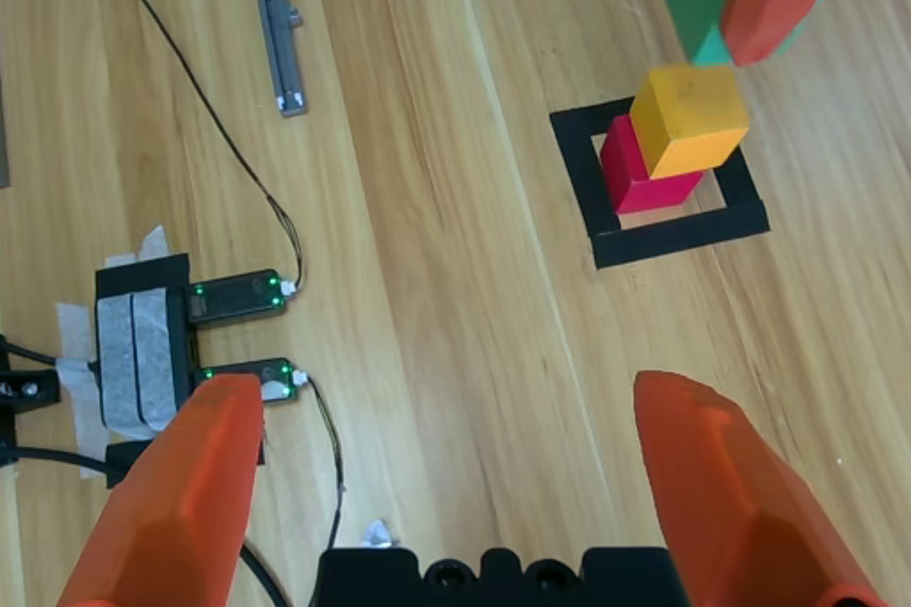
To bring the small matte yellow cube at (689, 111) to the horizontal middle of the image, push it to the left.
From the red cube at (637, 193), the spot where the small matte yellow cube at (689, 111) is lies, in the camera's frame, 0.008m to the right, 0.026m up and 0.054m back.
